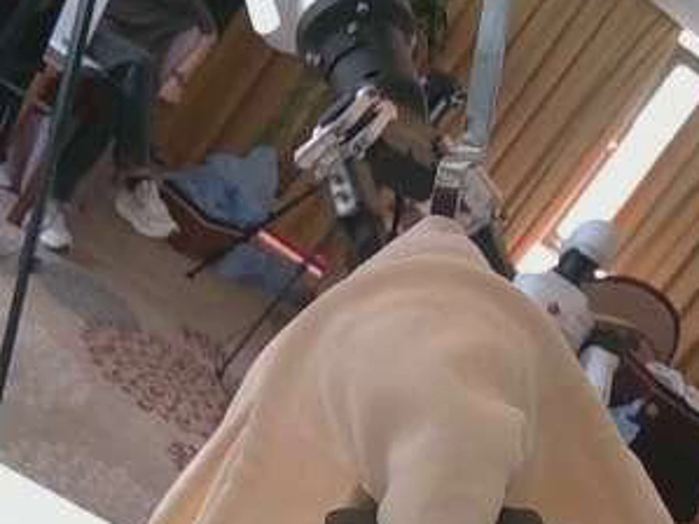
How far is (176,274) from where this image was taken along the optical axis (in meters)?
3.743

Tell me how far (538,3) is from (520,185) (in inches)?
38.78

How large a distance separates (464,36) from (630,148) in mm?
1141

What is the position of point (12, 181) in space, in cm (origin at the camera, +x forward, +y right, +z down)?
(332.4, -119.7, -28.5)

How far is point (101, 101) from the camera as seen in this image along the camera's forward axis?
3.052 metres

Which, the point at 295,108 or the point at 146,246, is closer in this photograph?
the point at 146,246

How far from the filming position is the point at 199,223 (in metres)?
4.005

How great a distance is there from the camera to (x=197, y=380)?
2.887 meters

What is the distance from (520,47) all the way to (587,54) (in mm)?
394

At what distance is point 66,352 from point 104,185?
1.311 metres

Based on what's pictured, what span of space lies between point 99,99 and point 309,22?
268.7 cm

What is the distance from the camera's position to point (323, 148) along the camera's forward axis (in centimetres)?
46.7

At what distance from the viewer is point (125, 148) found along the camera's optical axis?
3038 mm

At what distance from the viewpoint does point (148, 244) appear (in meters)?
3.878

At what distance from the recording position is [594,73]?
506.7 centimetres

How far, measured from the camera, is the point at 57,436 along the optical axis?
2.076m

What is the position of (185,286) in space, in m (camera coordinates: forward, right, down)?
(3.672, -0.647, 0.101)

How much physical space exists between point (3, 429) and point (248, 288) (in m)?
2.344

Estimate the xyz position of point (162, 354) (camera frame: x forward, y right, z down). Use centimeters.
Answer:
(290.5, -58.8, 29.4)
